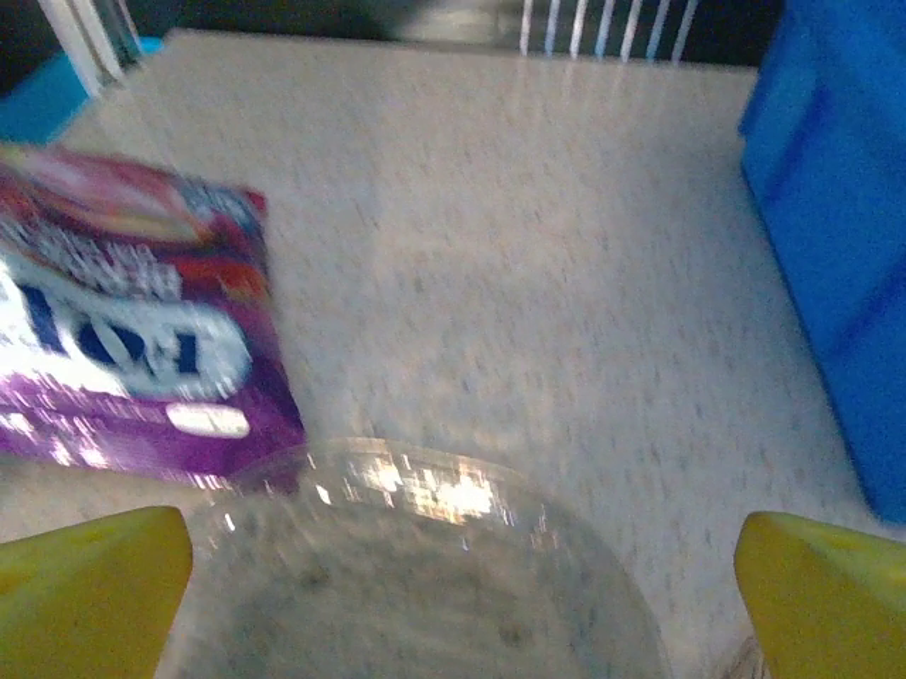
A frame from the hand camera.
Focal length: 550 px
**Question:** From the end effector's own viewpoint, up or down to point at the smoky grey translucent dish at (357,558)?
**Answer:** down

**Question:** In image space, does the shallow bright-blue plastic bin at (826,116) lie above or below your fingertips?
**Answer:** above

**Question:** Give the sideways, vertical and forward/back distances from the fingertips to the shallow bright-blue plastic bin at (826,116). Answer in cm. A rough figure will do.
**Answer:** right: 14 centimetres; up: 5 centimetres; forward: 16 centimetres

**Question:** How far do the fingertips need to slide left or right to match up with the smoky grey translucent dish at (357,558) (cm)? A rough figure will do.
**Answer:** left: 3 centimetres

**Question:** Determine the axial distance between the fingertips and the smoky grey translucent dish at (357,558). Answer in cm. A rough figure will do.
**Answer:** roughly 5 centimetres

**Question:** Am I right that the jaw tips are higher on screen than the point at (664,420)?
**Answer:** no

